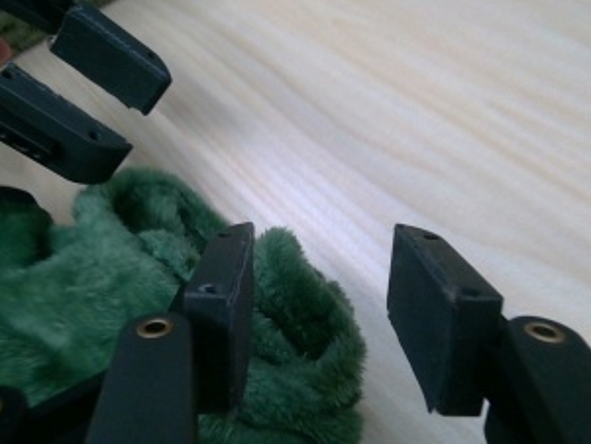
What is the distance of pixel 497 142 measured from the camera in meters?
0.20

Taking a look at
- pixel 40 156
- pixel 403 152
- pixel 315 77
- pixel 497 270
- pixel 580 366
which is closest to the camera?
pixel 580 366

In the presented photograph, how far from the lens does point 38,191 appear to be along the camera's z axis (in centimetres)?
20.7

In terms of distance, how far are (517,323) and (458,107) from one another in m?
0.16

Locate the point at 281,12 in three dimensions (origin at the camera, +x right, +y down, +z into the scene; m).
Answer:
(-0.008, -0.124, 0.254)

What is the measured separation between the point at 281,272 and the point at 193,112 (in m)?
0.13

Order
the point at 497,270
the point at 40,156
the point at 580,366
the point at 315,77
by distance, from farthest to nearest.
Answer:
the point at 315,77 → the point at 497,270 → the point at 40,156 → the point at 580,366

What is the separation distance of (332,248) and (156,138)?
0.359 ft

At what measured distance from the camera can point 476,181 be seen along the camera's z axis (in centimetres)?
18.6

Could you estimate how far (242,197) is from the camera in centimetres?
19.4

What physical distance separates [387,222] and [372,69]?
9.1 cm

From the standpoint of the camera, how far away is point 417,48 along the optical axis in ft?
0.75

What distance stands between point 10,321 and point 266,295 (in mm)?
80

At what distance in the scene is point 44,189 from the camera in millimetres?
208

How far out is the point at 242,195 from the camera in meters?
0.19

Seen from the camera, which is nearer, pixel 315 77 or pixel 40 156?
pixel 40 156

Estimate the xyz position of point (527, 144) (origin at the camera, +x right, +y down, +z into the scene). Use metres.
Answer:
(0.103, -0.034, 0.193)

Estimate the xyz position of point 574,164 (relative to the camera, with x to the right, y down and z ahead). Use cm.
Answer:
(11.9, -2.5, 18.6)

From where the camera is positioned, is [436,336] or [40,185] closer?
[436,336]

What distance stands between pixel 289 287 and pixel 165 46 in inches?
7.53

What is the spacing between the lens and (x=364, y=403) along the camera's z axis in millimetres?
148

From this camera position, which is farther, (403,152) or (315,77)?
(315,77)

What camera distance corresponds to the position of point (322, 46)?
237 mm
